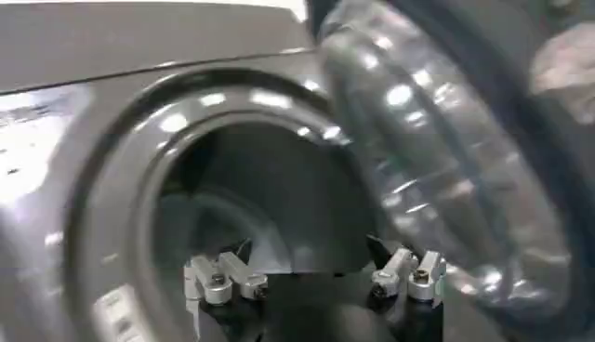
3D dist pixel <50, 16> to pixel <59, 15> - 1.2 cm
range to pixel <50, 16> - 45.8 cm
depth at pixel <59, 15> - 46.5 cm
